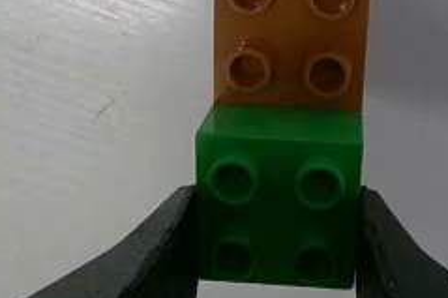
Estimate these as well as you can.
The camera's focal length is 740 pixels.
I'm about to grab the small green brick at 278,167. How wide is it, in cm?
3.0
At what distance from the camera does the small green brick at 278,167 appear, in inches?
5.4
